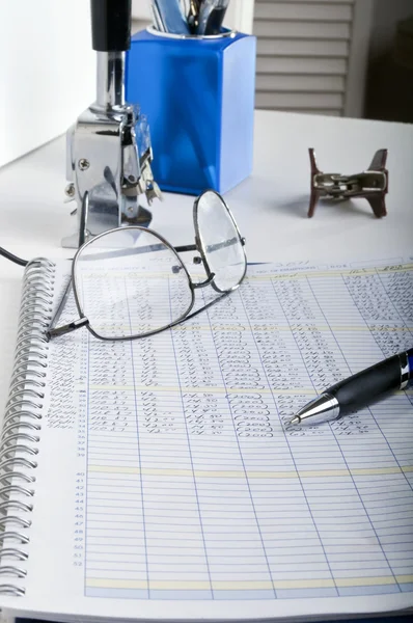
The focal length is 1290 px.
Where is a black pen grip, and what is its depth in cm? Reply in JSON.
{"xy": [367, 385], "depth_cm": 65.5}
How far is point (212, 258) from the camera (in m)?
0.76
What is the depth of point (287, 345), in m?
0.70
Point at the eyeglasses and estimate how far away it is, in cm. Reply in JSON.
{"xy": [152, 275], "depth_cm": 75.7}
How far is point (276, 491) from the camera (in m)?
0.60
